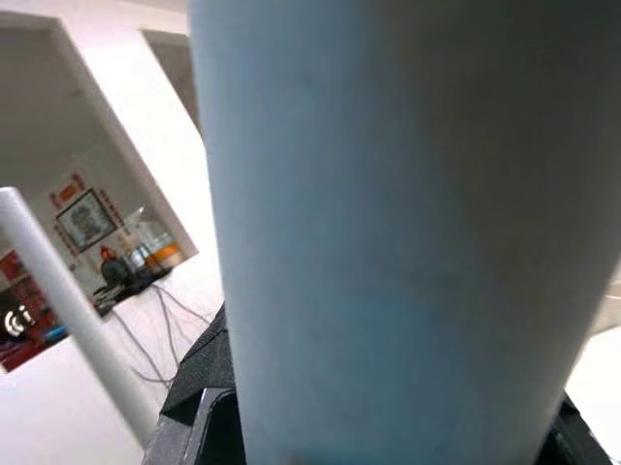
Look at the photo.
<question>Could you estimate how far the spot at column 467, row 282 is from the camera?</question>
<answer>~5 cm</answer>
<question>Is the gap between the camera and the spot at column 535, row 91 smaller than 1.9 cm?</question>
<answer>no</answer>
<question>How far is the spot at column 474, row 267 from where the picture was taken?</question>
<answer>~5 cm</answer>
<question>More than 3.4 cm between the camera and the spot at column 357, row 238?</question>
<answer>yes</answer>
